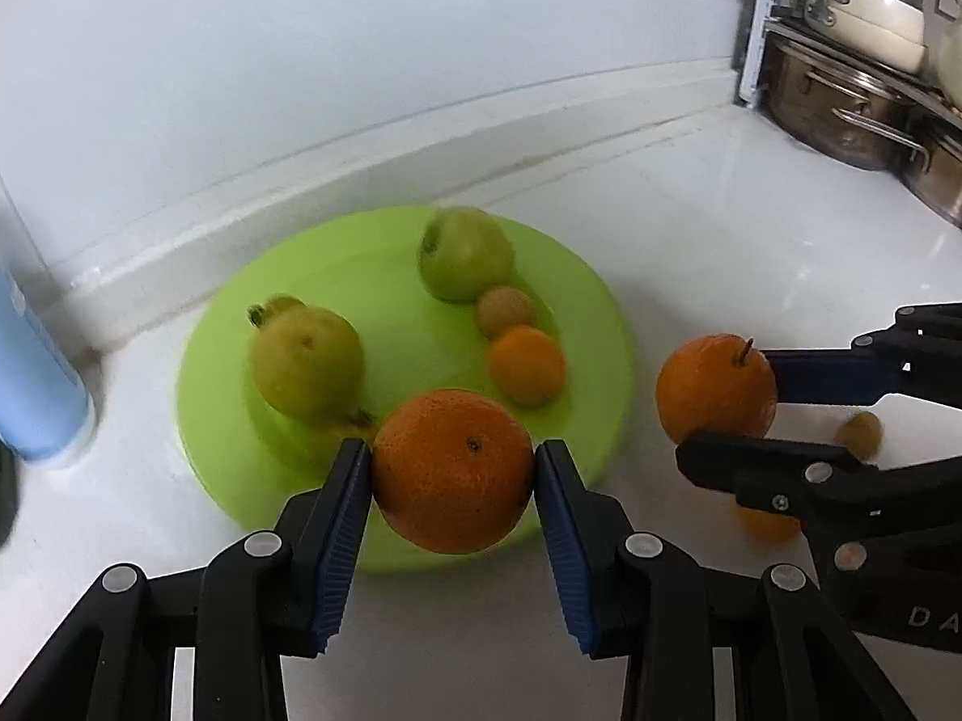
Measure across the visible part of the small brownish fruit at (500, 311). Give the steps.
Physical span ≈ 3.0 cm
Edges: (476, 319), (535, 302)
Span in pixels = sqrt((535 - 476)^2 + (319 - 302)^2) = 61 px
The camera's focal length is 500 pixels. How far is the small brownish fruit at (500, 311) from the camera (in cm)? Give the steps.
Depth = focal length * physical span / span in pixels = 500 * 3.0 / 61 = 24.6 cm
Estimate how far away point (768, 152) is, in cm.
42.7
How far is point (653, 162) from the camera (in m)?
0.396
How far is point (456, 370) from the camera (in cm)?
23.6
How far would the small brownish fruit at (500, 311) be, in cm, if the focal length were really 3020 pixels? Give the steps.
Depth = focal length * physical span / span in pixels = 3020 * 3.0 / 61 = 148.5 cm
